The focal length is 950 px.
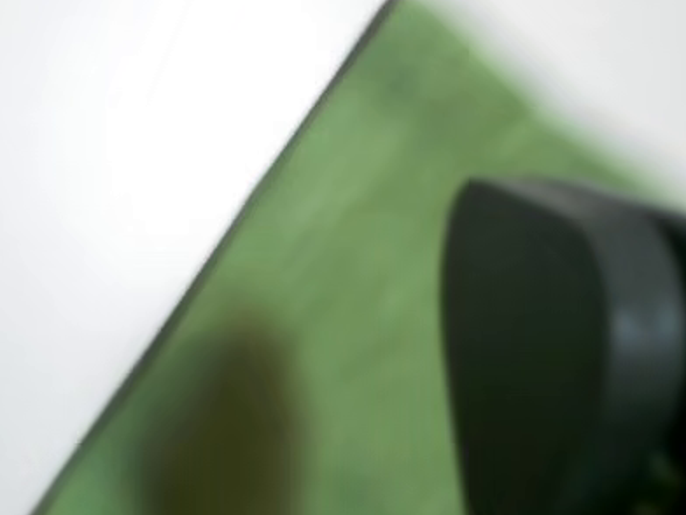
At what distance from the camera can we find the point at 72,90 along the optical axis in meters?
0.165

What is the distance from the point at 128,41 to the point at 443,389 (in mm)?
86

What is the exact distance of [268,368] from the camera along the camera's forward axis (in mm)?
170

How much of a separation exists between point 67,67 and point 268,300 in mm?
55

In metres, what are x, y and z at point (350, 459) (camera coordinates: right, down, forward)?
(0.001, 0.037, 0.174)

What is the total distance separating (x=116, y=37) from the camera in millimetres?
169

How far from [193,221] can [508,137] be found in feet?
0.216

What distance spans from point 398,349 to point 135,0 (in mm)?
80

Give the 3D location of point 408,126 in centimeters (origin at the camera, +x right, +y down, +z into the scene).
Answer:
(1.1, -2.5, 18.8)

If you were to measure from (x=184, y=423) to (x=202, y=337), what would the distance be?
0.050ft

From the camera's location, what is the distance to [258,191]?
0.175 m

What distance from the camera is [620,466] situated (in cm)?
7.6

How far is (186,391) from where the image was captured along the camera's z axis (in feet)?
0.538

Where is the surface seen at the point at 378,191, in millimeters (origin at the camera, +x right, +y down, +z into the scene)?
(6, -12, 184)

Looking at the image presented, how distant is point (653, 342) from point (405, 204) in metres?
0.114

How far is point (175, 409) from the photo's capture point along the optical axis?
163 millimetres

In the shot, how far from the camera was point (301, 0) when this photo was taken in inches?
7.27

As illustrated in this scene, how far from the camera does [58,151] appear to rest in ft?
0.531
